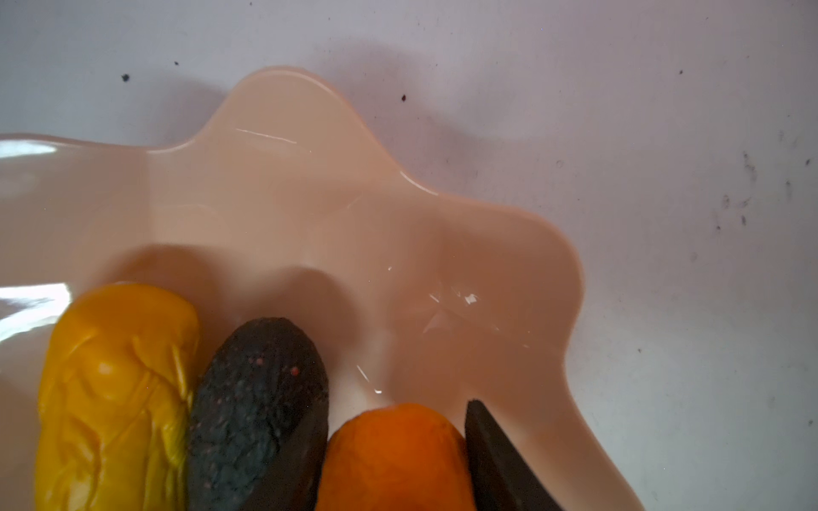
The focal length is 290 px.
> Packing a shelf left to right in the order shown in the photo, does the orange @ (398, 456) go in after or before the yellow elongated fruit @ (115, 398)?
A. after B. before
A.
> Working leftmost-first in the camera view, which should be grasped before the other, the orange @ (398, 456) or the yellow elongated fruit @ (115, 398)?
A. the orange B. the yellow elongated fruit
B.
